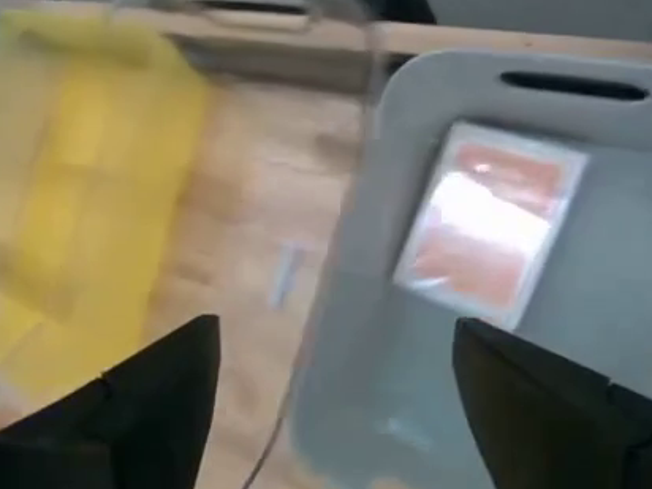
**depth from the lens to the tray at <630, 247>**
25.0 cm

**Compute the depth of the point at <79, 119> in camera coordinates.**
43.4 cm

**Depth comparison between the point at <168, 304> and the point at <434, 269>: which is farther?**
the point at <168, 304>

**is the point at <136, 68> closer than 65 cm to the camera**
yep

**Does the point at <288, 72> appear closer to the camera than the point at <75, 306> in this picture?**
yep

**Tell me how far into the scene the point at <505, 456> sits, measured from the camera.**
8.7 cm

